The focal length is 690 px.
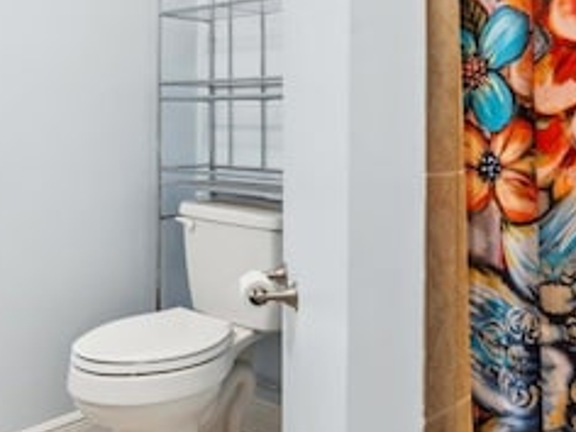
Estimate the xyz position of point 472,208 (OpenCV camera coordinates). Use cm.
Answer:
(22, -2, 90)

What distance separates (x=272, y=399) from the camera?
2211mm

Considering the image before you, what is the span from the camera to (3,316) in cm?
190

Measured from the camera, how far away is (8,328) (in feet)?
6.28

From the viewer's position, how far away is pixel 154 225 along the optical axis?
89.8 inches

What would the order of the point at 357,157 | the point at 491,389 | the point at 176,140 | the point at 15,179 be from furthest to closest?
the point at 176,140, the point at 15,179, the point at 491,389, the point at 357,157

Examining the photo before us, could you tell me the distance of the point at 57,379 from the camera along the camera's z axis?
80.5 inches

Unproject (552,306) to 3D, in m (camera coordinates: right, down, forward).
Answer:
(0.31, 0.10, 0.92)

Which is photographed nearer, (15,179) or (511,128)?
(511,128)

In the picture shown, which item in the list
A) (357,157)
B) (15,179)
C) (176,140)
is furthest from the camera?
(176,140)

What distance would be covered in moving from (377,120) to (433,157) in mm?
88

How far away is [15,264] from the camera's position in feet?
6.27

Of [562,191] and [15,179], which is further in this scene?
[15,179]

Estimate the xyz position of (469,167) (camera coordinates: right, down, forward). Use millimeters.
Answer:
(218, -66, 891)

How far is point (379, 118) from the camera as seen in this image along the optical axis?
0.77 m

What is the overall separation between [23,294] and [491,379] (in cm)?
142

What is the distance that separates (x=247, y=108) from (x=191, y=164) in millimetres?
300

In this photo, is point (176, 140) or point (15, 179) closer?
point (15, 179)

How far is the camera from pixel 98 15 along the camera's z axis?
2.03 m

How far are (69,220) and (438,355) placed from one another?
1.45 m

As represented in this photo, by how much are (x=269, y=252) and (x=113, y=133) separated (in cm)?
65

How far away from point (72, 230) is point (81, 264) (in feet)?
0.36

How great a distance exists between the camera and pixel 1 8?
1.78 metres
